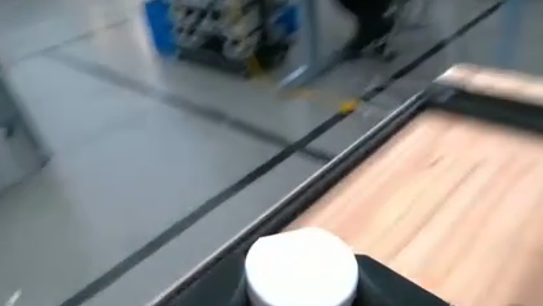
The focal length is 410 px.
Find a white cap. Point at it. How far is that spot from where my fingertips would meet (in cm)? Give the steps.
Where the fingertips would meet: at (300, 277), depth ≈ 11.0 cm
White cap: at (300, 263), depth ≈ 9.6 cm
Forward = object depth − fingertip depth = 9.6 − 11.0 = -1.4 cm
Right of the fingertips ≈ -0.1 cm
Down from the fingertips ≈ -0.6 cm
Straight-line distance = √(forward² + right² + down²) = √((-1.4)² + (-0.1)² + (-0.6)²) = 1.5 cm
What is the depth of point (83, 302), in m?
1.577
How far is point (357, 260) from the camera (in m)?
0.100
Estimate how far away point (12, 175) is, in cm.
240.6
